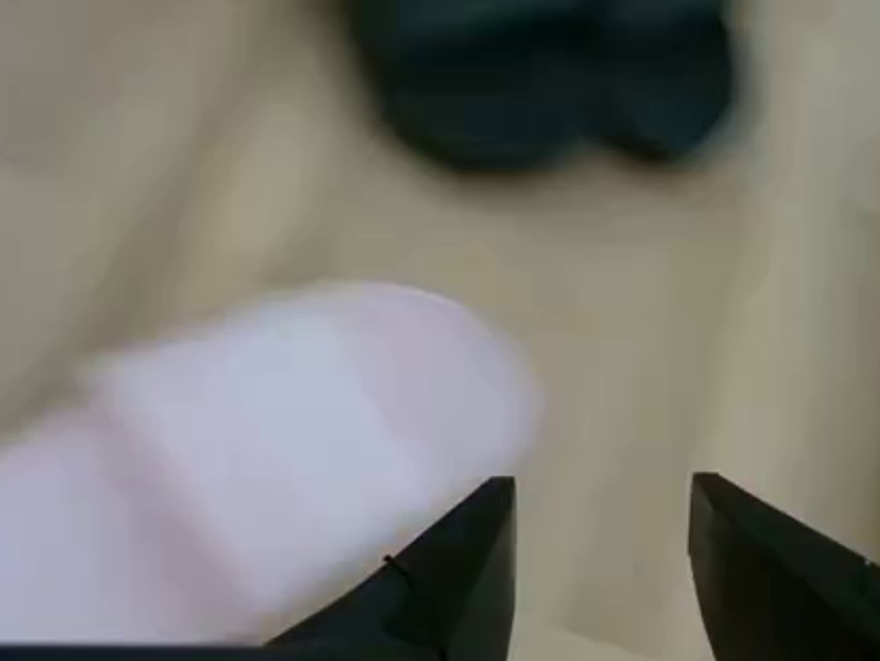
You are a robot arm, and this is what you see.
which direction should the robot hand go, and how much, to face the black slide near (x=472, y=62) straight on
Answer in m.
Answer:
0.038 m left and 0.083 m up should do it.
How far should the end effector advance along its axis to be level with the black slide near (x=472, y=62)? Answer in m.
Answer:
About 0.233 m along the axis.
